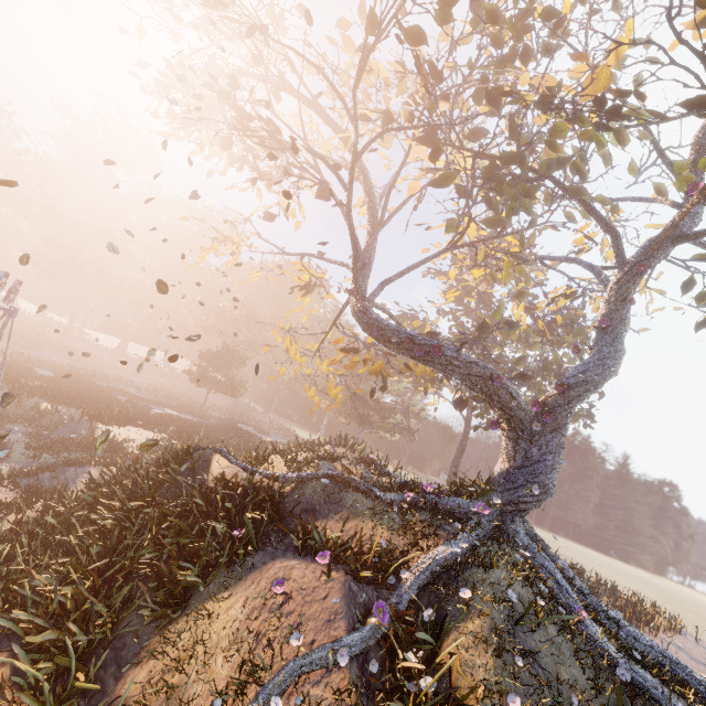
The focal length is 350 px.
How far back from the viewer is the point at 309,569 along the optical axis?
25.5 ft

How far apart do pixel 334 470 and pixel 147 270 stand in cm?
6854

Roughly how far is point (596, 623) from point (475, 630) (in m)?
3.65

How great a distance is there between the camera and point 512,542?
34.2 ft

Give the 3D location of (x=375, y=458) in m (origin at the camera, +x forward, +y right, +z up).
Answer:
(18.11, 1.16, -5.40)

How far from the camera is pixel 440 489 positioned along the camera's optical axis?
13320 mm

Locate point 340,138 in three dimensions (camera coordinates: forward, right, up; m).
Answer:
(17.44, -0.63, 10.60)

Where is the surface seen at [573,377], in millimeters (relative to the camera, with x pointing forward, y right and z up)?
(11602, 7233, -816)

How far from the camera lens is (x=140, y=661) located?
646 centimetres

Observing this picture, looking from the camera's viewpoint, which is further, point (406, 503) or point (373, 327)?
point (373, 327)

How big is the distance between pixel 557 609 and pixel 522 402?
237 inches

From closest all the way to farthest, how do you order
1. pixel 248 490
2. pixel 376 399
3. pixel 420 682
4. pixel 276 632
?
1. pixel 420 682
2. pixel 276 632
3. pixel 248 490
4. pixel 376 399

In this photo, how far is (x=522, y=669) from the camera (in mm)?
6555

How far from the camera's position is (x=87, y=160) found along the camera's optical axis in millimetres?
62656

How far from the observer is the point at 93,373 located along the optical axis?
1665 inches

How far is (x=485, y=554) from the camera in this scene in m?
9.74

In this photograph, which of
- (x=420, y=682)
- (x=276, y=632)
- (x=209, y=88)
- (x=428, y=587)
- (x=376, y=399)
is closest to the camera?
(x=420, y=682)

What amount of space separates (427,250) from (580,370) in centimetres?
1283

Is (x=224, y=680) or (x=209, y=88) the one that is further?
(x=209, y=88)

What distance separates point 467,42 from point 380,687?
812 inches

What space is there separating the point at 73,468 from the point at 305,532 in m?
14.0

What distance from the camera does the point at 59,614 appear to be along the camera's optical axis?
762cm

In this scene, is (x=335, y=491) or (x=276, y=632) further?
(x=335, y=491)
